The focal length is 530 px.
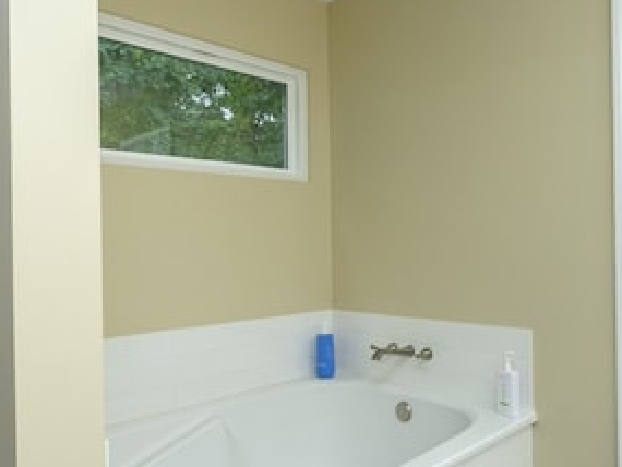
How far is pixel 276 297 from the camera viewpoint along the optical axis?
8.21ft

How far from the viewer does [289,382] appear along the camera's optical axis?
8.15 ft

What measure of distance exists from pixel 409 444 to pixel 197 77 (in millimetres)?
1739

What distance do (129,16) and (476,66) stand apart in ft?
4.32

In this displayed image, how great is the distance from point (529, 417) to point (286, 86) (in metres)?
1.82

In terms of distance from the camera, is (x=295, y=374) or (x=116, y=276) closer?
(x=116, y=276)

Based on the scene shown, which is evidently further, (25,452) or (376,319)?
(376,319)

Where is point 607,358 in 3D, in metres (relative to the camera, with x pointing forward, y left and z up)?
(1.65, -1.01, -0.43)

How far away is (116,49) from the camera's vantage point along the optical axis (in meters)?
2.16

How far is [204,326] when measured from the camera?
229cm

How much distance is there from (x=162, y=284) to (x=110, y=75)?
0.79m

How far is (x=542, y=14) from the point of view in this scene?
1.84m

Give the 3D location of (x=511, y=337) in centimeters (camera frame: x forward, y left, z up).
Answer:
(192, -78, -40)

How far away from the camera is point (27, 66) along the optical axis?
93 centimetres

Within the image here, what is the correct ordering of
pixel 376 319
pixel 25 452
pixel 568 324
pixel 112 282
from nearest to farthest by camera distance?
pixel 25 452 → pixel 568 324 → pixel 112 282 → pixel 376 319

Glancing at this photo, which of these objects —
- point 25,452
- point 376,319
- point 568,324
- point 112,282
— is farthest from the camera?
point 376,319

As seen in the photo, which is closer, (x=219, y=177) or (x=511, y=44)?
(x=511, y=44)

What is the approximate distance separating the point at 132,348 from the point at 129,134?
2.60ft

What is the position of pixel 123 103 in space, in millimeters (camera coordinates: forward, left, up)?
(2154, 656, 478)

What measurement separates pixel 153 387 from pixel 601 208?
1754 millimetres

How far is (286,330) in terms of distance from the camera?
2.52m

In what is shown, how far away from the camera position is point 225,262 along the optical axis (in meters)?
2.36

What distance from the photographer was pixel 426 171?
2241mm
